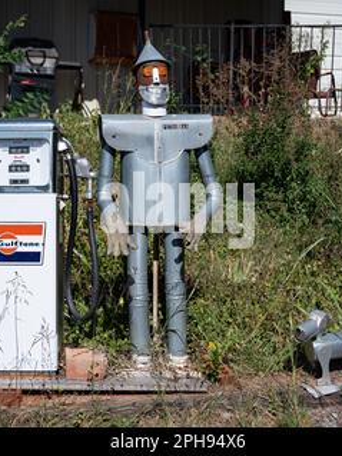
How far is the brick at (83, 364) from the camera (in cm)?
461.3
